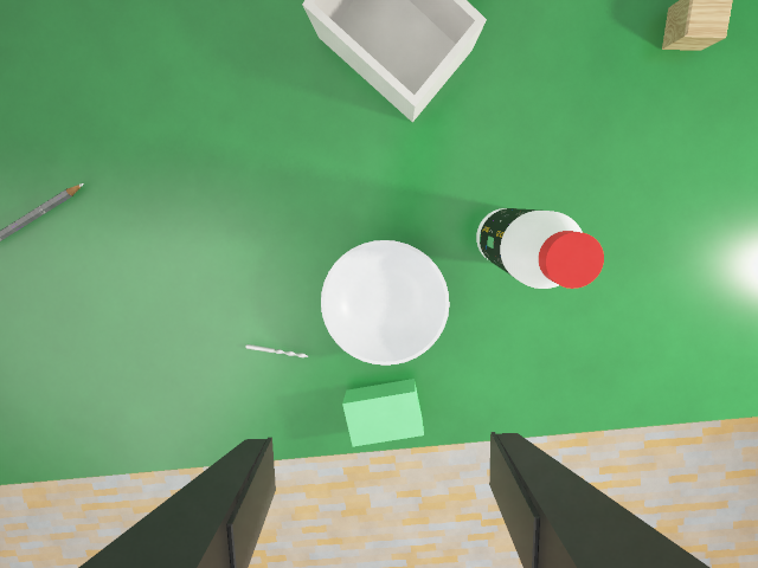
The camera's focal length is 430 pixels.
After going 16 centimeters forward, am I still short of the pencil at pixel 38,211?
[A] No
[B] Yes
B
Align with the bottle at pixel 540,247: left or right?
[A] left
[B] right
B
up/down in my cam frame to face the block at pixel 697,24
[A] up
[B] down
A
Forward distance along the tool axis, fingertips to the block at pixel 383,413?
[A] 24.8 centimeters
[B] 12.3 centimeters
A
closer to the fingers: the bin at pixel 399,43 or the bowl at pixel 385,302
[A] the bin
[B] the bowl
B
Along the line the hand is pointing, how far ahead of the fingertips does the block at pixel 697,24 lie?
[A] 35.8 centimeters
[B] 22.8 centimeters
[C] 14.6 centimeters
B
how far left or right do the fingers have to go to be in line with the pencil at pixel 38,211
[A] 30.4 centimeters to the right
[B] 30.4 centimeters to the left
B
